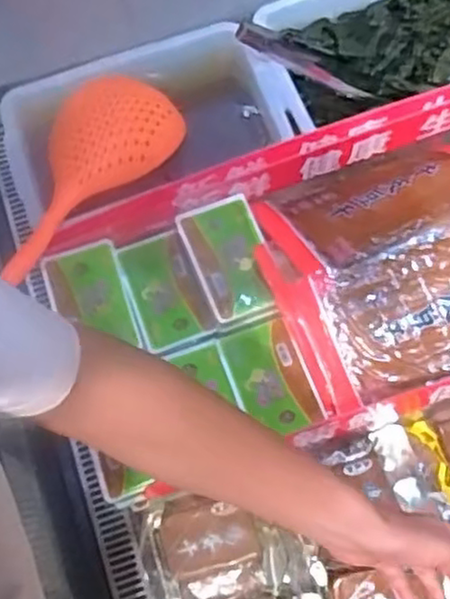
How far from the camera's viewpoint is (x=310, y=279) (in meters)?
0.783

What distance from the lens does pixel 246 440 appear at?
1.569 ft

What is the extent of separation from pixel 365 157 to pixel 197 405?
0.513m

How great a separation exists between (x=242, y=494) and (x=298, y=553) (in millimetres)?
278

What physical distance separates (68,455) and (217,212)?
332 millimetres

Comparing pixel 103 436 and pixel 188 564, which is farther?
pixel 188 564

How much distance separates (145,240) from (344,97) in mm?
322

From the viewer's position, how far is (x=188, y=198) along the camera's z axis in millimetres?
843

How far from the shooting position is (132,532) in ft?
2.433

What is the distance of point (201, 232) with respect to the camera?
830mm

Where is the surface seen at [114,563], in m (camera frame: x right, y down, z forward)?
(-0.120, 0.288, 0.728)

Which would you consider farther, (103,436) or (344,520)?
(344,520)

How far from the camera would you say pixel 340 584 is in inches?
27.19

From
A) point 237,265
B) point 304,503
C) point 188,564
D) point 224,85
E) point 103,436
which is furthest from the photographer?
point 224,85

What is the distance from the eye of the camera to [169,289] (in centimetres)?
84.4

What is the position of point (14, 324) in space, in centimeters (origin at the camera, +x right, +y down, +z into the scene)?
(-10.8, 1.4, 36.1)

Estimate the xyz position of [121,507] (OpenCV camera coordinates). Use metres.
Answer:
(-0.112, 0.226, 0.730)

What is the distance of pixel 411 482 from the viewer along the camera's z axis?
73.8 cm

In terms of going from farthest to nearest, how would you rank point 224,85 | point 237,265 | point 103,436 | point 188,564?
point 224,85, point 237,265, point 188,564, point 103,436

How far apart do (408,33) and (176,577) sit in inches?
29.99

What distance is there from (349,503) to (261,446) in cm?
9.5

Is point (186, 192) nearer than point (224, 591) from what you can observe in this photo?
No

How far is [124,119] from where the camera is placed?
864 mm
